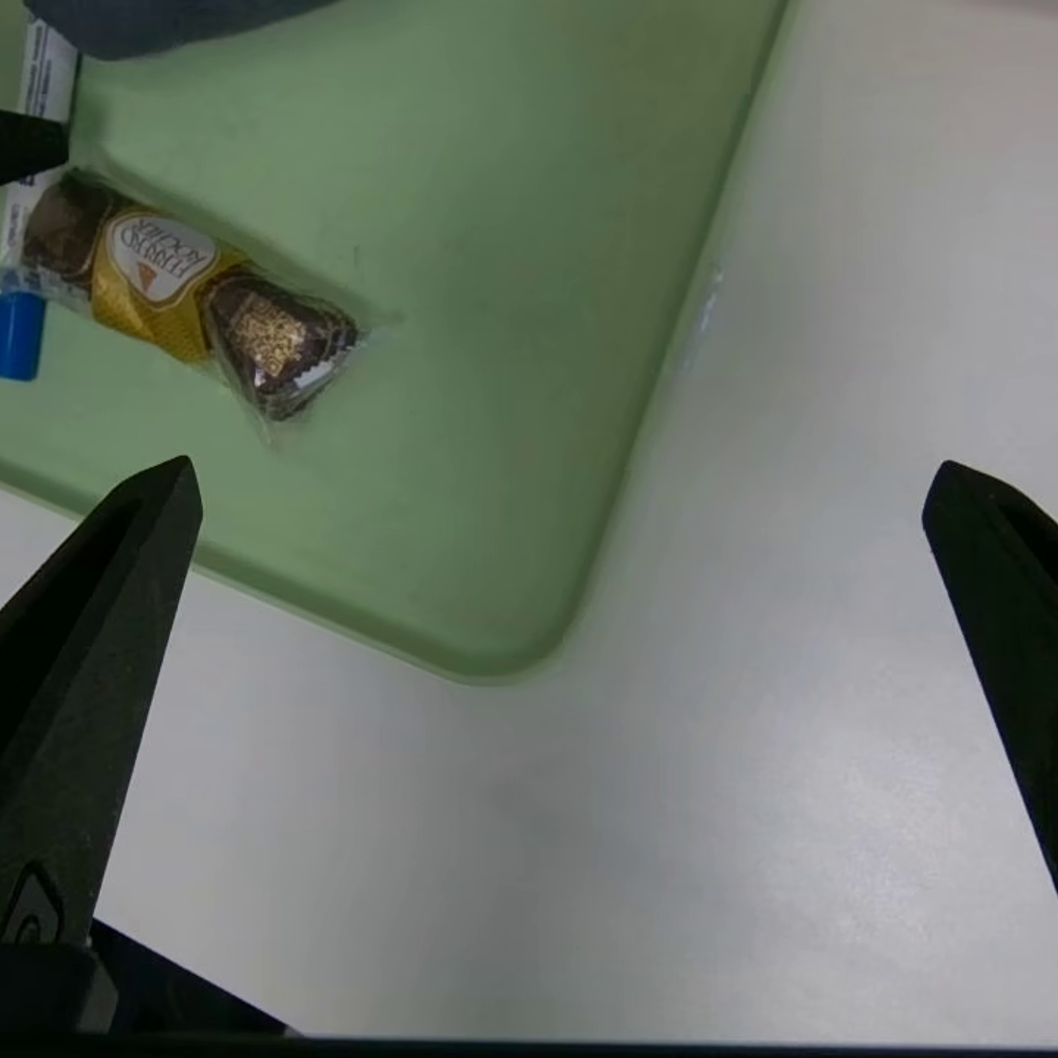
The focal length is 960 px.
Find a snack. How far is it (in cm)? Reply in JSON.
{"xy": [119, 262], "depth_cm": 29.2}
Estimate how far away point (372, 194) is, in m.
0.305
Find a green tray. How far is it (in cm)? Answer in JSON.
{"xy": [465, 149], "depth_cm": 29.6}
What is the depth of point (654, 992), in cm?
29.2
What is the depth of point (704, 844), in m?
0.286
